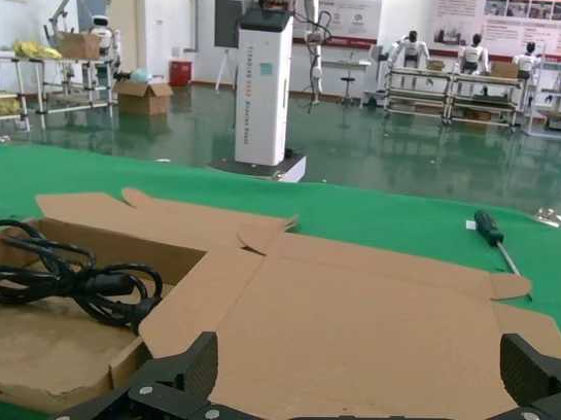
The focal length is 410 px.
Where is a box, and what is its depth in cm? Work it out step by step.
Pixel: (137, 98)
Opposite edges: (119, 97), (169, 100)
Apparent span = sqrt((169 - 119)^2 + (100 - 97)^2) = 50 px
True span ≈ 64.0 cm
Depth = focal length * true span / apparent span = 410 * 64.0 / 50 = 524.8 cm
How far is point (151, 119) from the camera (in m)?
5.03
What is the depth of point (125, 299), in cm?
42.3
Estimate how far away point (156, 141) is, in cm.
418.2
